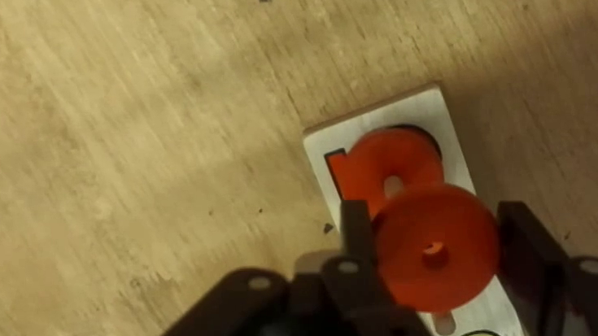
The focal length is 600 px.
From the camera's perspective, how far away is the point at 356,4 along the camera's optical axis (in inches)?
8.43

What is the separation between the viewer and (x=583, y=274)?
4.74 inches

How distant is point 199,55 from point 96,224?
83 mm

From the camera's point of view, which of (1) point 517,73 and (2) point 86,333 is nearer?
(1) point 517,73

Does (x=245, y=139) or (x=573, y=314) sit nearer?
(x=573, y=314)

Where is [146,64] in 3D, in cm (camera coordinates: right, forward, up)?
(-5.7, 22.8, 3.9)

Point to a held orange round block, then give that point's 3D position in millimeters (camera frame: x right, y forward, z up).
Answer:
(437, 249), at (39, 165, -23)

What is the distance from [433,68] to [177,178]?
0.355 ft

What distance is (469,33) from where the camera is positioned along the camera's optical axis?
0.700 ft

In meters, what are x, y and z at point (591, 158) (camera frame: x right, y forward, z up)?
(0.111, 0.222, 0.004)

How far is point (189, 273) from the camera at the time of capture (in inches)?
9.90

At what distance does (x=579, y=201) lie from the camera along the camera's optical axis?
22.8 centimetres

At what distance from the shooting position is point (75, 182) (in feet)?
0.80

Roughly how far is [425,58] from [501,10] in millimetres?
31

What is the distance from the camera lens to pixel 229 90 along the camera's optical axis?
0.23m

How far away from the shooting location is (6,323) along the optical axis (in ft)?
0.87

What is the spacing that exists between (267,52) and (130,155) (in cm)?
6.9
